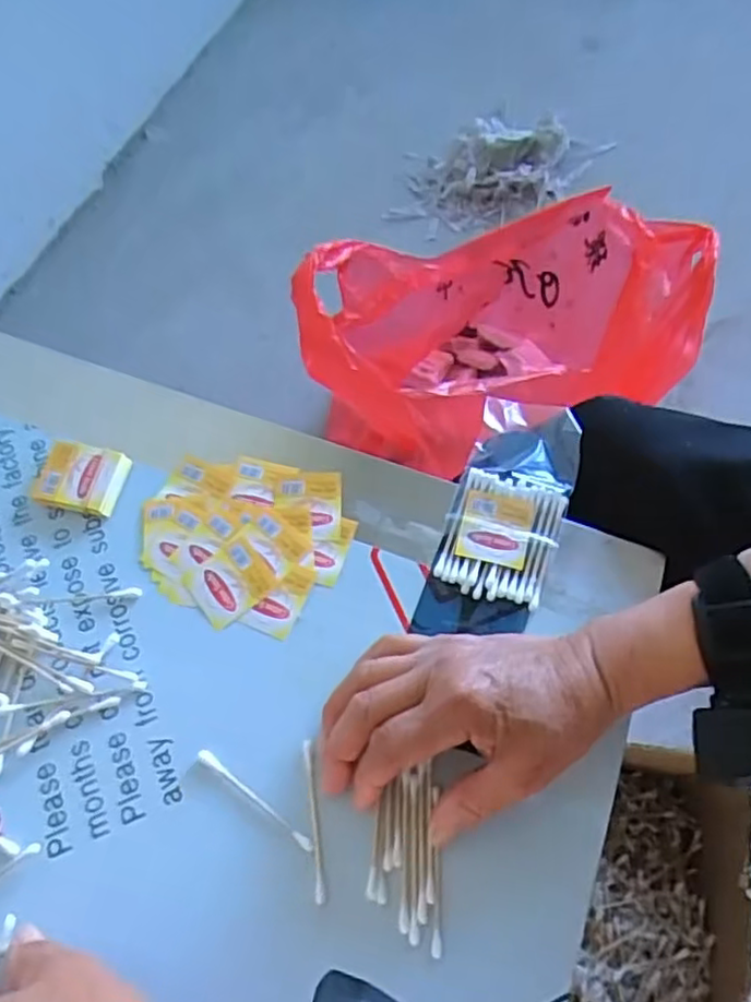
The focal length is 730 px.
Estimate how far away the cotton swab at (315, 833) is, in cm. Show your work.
Endpoints: (307, 739), (320, 906)
Actual size ≈ 8.2 cm
Size in the image = √((320 - 307)² + (906 - 739)²) = 168 px
Depth = focal length · actual size / size in the image = 730 · 8.2 / 168 = 35.6 cm
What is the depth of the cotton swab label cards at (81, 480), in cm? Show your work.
Endpoints: (40, 469), (122, 489)
Actual size ≈ 5.1 cm
Size in the image = √((122 - 40)² + (489 - 469)²) = 84 px
Depth = focal length · actual size / size in the image = 730 · 5.1 / 84 = 44.3 cm
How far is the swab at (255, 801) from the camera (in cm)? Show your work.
Endpoints: (198, 753), (313, 849)
Actual size ≈ 7.5 cm
Size in the image = √((313 - 198)² + (849 - 753)²) = 150 px
Depth = focal length · actual size / size in the image = 730 · 7.5 / 150 = 36.5 cm
